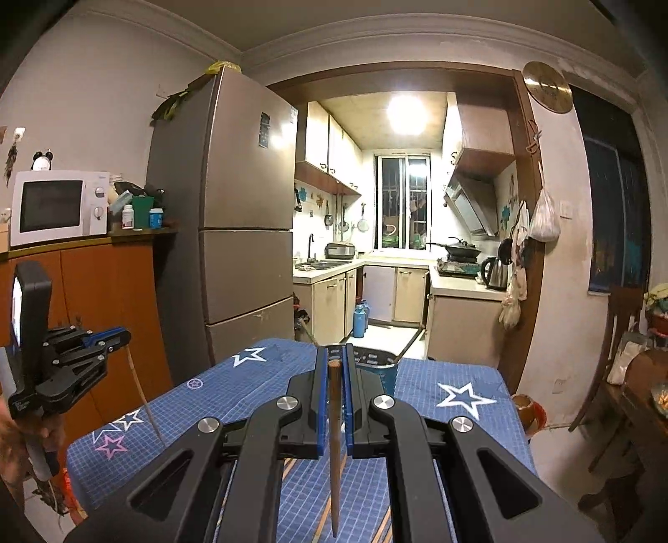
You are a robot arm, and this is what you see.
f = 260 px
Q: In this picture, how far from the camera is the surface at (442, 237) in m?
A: Approximately 3.15 m
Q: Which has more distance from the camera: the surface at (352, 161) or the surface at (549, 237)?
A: The surface at (352, 161)
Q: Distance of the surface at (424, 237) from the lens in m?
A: Approximately 3.35 m
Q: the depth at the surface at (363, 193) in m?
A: Approximately 3.38 m
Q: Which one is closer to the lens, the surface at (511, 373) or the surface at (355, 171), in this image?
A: The surface at (511, 373)
